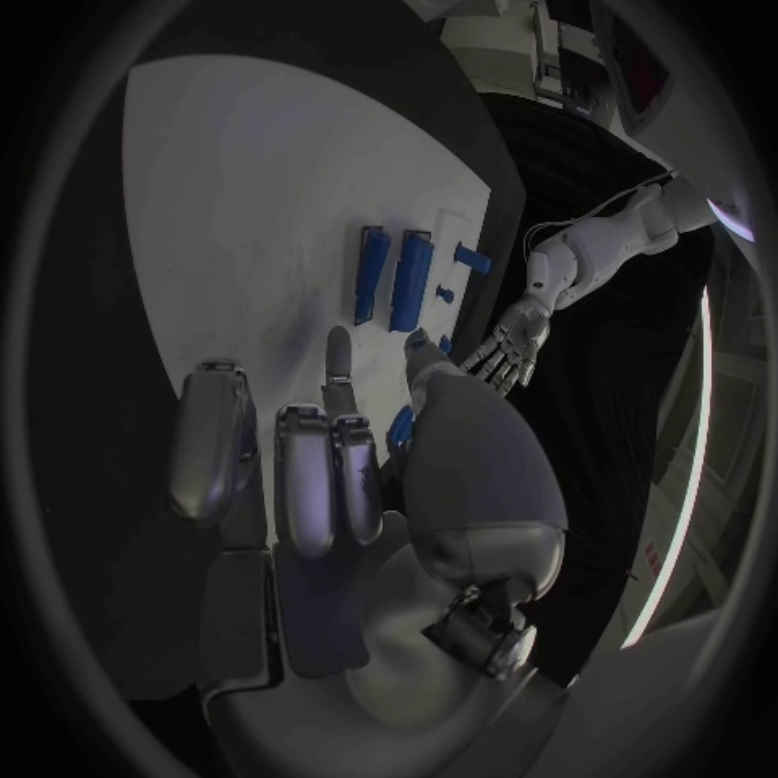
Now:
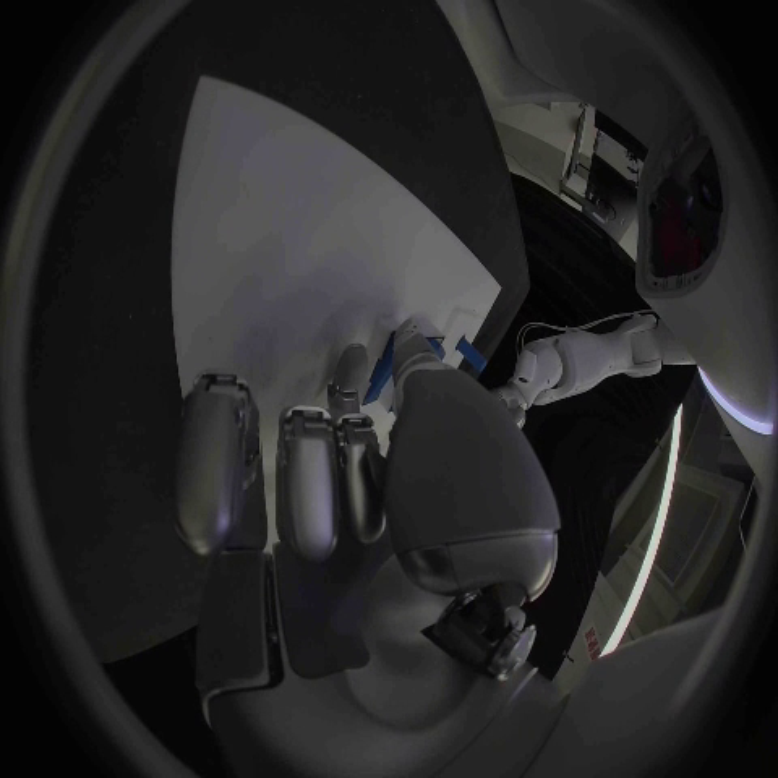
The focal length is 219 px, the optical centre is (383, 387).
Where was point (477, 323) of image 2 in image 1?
[473, 229]
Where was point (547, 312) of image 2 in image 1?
[551, 221]
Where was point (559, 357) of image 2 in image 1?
[572, 251]
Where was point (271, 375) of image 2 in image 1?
[240, 302]
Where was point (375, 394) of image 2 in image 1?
[366, 309]
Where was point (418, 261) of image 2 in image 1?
[378, 154]
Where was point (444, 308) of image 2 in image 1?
[428, 209]
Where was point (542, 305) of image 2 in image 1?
[545, 215]
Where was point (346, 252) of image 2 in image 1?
[288, 154]
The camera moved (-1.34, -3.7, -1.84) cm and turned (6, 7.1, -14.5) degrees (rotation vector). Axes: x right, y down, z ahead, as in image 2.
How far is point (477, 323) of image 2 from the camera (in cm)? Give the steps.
Same point in image 1: (473, 229)
Lens distortion: too large to triangulate
Estimated depth ≈ 31.7 cm
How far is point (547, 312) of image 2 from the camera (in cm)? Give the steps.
Same point in image 1: (551, 221)
Lens distortion: too large to triangulate
Estimated depth ≈ 105.4 cm
